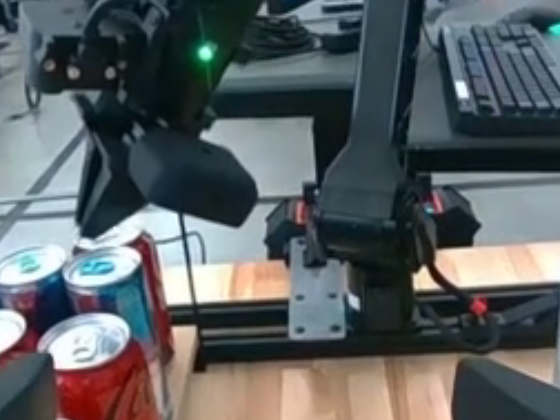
Tell me: the point at column 210, row 405 or the point at column 5, row 190, which is nearer the camera?
Answer:
It's the point at column 210, row 405.
Order the point at column 70, row 332 and the point at column 490, row 127 by distance to the camera: which is closest?
Answer:
Should be the point at column 70, row 332.
Of the point at column 490, row 198 and the point at column 336, row 192, which has the smaller depth?
Answer:
The point at column 336, row 192 is closest.
i need the depth for the point at column 38, row 205
Answer:
About 317 centimeters.
